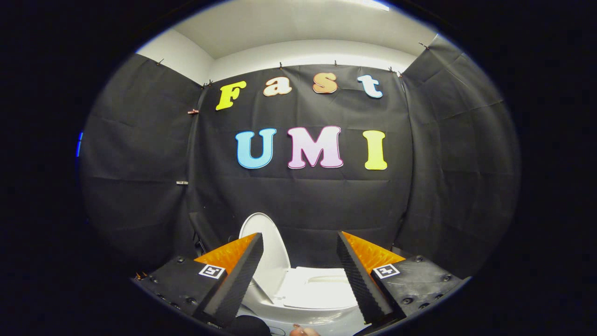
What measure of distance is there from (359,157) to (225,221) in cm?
112.5

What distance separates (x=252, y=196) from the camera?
1002 mm

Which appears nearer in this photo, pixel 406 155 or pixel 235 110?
pixel 406 155

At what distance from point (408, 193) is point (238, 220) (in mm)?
1258

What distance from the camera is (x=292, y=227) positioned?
957 millimetres

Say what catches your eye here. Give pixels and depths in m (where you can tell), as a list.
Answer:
- black cloth wall (303,205): 0.950 m
- white toilet (303,303)
- small square marker (212,271)
- pale ceiling (298,23)
- toilet lid (270,247)

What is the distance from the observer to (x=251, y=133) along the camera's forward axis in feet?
3.356

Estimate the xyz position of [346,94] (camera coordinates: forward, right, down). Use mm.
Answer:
(972, 327, -694)

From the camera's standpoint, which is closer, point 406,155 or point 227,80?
point 406,155

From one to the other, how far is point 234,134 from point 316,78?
828mm

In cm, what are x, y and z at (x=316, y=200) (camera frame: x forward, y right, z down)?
(94.1, 8.8, 19.1)

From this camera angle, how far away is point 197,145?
1.071 m

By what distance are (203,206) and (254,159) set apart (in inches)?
26.72

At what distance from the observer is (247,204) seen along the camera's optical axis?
1.006m

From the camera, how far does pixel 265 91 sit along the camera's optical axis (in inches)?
40.80

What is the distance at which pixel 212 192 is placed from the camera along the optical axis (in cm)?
105.8

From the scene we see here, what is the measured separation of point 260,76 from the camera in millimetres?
1050
